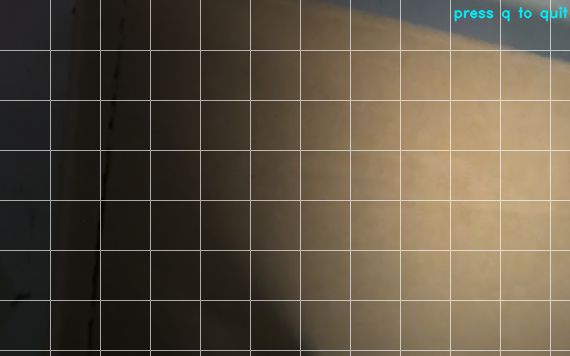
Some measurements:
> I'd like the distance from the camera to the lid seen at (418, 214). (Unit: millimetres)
~111 mm
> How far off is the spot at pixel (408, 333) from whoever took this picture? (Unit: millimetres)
~113 mm
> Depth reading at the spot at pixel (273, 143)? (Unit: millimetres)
~89 mm
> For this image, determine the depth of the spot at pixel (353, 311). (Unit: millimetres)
~104 mm
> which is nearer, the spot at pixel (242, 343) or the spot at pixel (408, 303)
the spot at pixel (242, 343)
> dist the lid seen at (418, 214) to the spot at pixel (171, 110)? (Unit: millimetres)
~62 mm
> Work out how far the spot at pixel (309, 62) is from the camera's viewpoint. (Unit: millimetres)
~92 mm
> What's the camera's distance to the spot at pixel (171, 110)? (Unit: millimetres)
~78 mm
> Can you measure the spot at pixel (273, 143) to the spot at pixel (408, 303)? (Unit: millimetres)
~50 mm
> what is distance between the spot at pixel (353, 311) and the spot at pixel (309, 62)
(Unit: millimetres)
~50 mm
